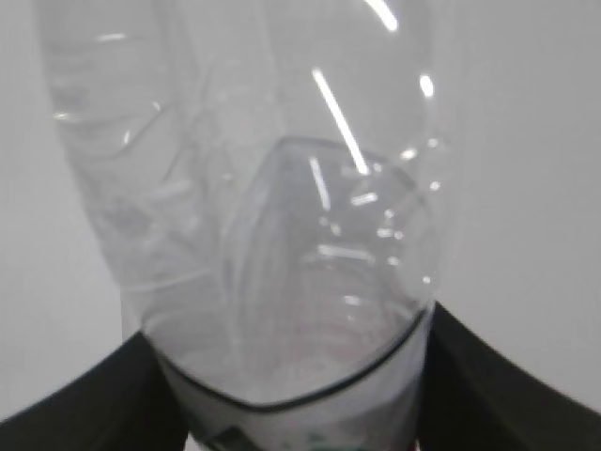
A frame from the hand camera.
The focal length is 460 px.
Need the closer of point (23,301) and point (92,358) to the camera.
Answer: point (23,301)
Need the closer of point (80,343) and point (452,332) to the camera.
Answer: point (452,332)
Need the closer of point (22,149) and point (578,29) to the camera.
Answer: point (578,29)
